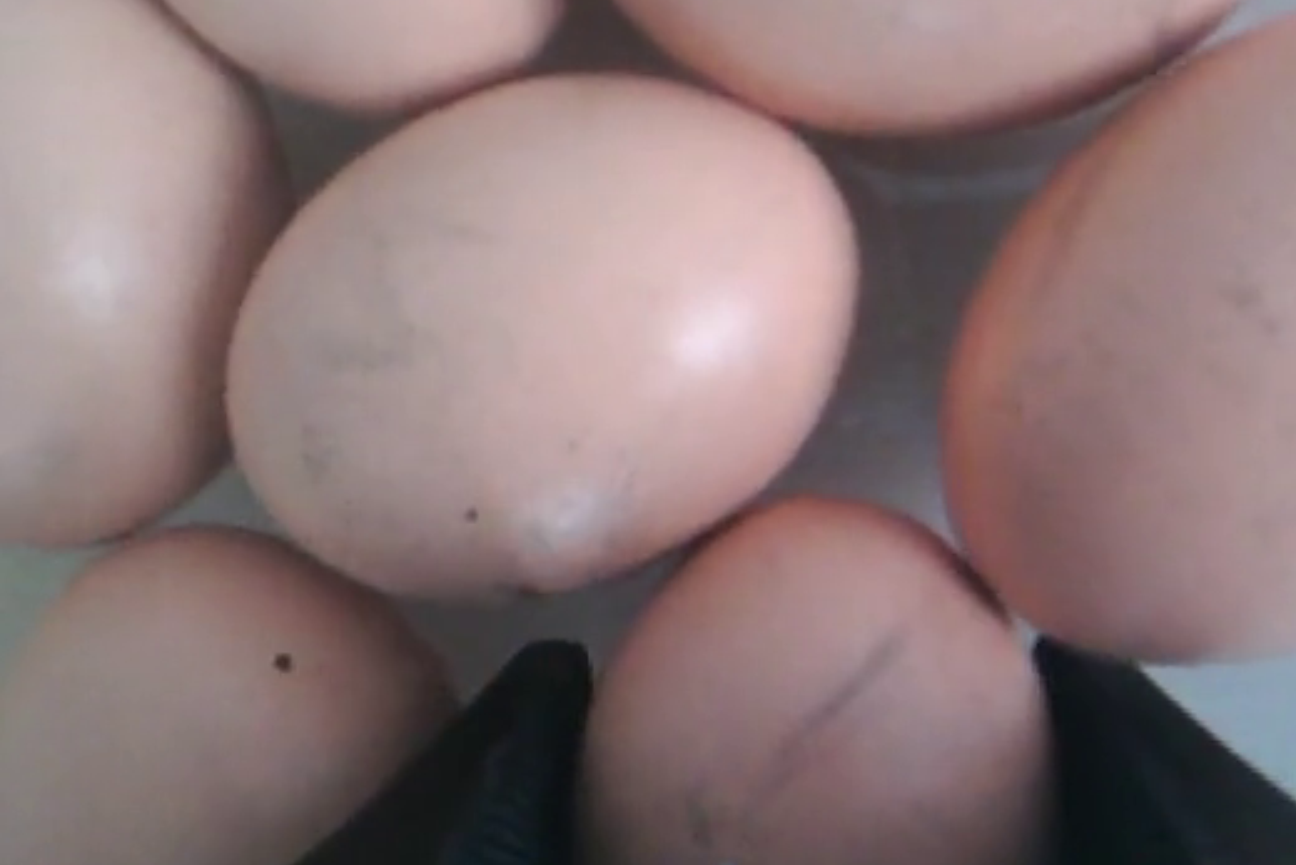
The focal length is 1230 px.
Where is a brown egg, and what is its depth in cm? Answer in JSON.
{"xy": [1277, 357], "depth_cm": 8.1}
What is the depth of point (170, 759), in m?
0.102
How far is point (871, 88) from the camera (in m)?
0.091
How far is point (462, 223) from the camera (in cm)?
9.3
